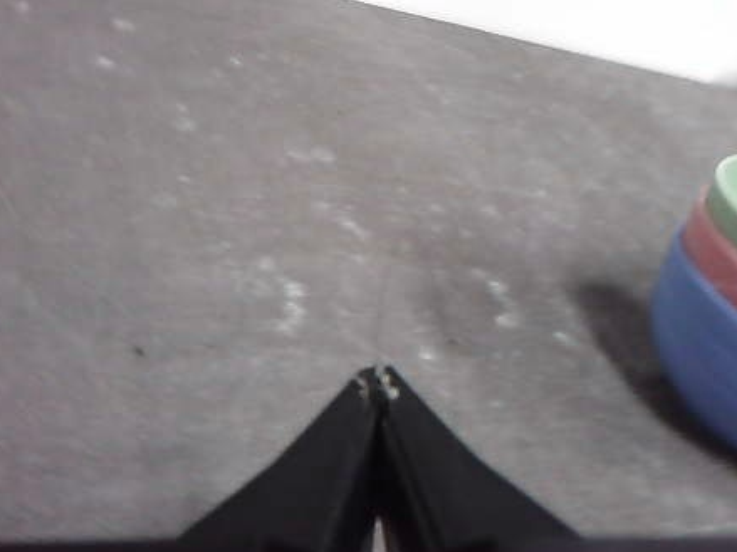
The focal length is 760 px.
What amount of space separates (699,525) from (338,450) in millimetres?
281

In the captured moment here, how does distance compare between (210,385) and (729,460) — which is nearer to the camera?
(210,385)

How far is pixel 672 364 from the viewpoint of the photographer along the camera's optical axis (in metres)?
0.356

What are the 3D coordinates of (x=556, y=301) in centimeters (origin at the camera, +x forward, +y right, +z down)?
(44.1, 10.9, 1.4)

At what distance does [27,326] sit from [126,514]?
0.091 meters

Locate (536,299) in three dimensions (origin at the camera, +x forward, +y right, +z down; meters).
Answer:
(0.435, 0.096, 0.013)

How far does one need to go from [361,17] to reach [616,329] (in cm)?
47.1

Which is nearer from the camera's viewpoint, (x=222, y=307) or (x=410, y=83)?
(x=222, y=307)

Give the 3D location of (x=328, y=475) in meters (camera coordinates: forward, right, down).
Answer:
(0.094, -0.005, 0.024)

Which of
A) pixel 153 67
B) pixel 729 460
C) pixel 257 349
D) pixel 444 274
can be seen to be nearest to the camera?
pixel 257 349

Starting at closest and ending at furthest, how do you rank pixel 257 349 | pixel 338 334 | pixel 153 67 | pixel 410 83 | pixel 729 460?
pixel 257 349, pixel 338 334, pixel 729 460, pixel 153 67, pixel 410 83

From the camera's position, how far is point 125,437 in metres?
0.269

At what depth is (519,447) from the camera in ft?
1.082

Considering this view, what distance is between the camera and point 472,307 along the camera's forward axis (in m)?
0.404

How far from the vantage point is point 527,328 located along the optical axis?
407 millimetres

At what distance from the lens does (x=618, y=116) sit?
78.3 centimetres

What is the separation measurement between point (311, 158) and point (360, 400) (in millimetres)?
382

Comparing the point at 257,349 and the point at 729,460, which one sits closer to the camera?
the point at 257,349

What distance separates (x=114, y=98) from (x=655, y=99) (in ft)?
2.166

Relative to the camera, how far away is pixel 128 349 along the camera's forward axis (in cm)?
30.1

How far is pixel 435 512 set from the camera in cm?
8.5

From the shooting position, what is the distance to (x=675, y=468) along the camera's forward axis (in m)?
0.352

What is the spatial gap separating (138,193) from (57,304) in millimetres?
96
